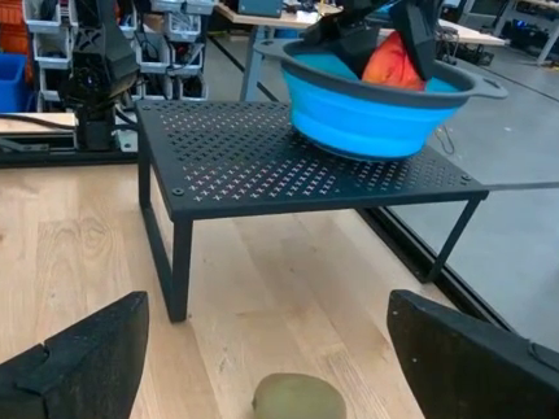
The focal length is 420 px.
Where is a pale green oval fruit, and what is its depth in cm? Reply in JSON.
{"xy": [297, 402], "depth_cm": 30.7}
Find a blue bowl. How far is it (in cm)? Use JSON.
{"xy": [370, 121], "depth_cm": 36.4}
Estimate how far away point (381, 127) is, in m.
0.367
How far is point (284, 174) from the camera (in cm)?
38.0
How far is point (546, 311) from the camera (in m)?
1.818
